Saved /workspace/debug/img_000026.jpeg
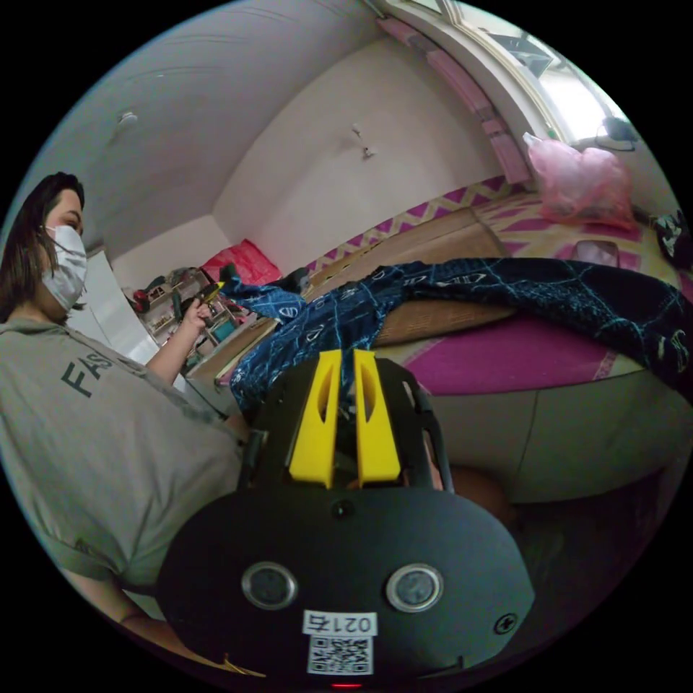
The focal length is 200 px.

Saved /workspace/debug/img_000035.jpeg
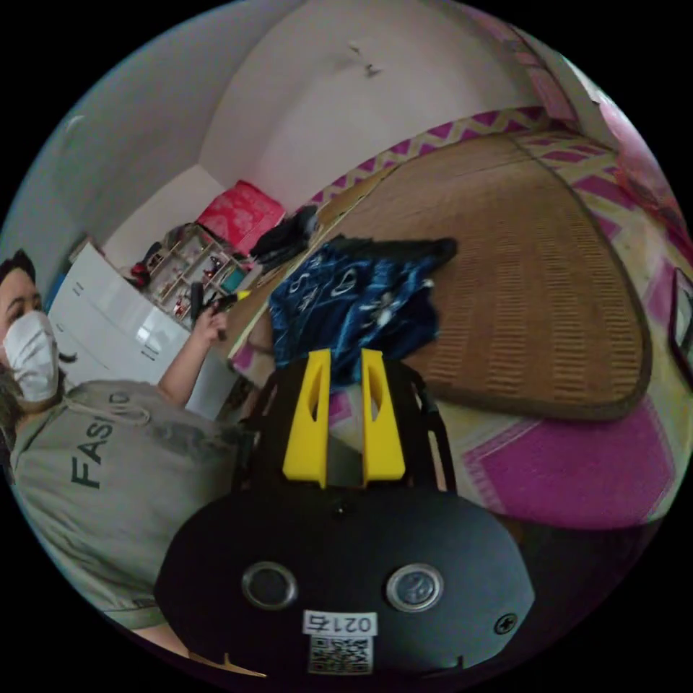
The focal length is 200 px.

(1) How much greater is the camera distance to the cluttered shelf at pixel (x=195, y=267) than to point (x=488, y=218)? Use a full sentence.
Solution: Along the optical axis, the cluttered shelf at pixel (x=195, y=267) is offset behind point (x=488, y=218) by 8.0 feet.
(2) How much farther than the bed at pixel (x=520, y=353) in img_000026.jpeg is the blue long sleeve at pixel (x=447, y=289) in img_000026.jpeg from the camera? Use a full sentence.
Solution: The extra depth of the blue long sleeve at pixel (x=447, y=289) in img_000026.jpeg over the bed at pixel (x=520, y=353) in img_000026.jpeg is 0.5 feet.
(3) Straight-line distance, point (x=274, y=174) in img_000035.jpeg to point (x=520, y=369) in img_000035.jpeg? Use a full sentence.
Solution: As the crow flies, point (x=274, y=174) in img_000035.jpeg to point (x=520, y=369) in img_000035.jpeg is 12.2 feet.
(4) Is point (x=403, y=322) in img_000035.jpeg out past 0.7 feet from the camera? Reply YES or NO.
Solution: YES.
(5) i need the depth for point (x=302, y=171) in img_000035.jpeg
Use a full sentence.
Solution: The z-distance from the camera to point (x=302, y=171) in img_000035.jpeg is 7.1 feet.
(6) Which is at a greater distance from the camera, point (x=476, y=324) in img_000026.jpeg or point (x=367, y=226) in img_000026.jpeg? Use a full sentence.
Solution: In terms of distance to the camera, between point (x=476, y=324) in img_000026.jpeg and point (x=367, y=226) in img_000026.jpeg the larger belongs to point (x=367, y=226) in img_000026.jpeg.
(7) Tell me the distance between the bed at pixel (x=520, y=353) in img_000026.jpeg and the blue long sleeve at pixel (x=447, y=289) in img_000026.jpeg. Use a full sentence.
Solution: The segment joining the bed at pixel (x=520, y=353) in img_000026.jpeg and the blue long sleeve at pixel (x=447, y=289) in img_000026.jpeg has a length of 0.7 feet.
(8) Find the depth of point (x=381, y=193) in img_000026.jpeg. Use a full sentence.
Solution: Point (x=381, y=193) in img_000026.jpeg is at a depth of 6.9 feet.
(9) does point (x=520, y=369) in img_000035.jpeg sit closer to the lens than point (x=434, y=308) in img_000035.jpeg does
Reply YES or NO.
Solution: YES.
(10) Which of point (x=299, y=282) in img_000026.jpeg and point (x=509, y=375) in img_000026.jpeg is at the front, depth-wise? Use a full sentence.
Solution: Between point (x=299, y=282) in img_000026.jpeg and point (x=509, y=375) in img_000026.jpeg, the one more in the foreground is point (x=509, y=375) in img_000026.jpeg.
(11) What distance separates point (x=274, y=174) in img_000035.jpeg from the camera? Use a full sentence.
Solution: Looking through the camera, point (x=274, y=174) in img_000035.jpeg is about 7.6 feet away.
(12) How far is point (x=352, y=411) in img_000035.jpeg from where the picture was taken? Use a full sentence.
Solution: Point (x=352, y=411) in img_000035.jpeg sits 1.0 feet from the camera.
